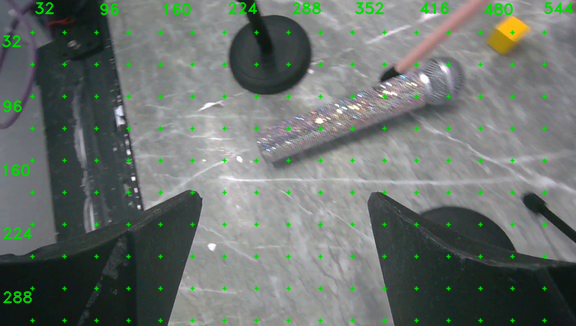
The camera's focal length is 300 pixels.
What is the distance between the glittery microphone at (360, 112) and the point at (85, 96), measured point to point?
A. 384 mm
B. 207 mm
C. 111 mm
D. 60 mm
A
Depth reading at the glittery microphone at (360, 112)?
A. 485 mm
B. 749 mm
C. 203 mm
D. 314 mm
D
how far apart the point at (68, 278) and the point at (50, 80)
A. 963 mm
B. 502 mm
B
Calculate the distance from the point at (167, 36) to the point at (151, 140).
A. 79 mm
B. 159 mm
B
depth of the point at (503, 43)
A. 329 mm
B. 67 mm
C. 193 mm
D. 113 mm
A
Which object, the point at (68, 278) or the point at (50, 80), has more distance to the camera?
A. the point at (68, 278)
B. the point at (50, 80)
B
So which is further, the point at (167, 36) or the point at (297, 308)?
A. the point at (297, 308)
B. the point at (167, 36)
B
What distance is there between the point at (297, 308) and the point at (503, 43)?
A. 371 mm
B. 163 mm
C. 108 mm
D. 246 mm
A
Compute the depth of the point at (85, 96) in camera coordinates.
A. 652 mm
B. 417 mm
B
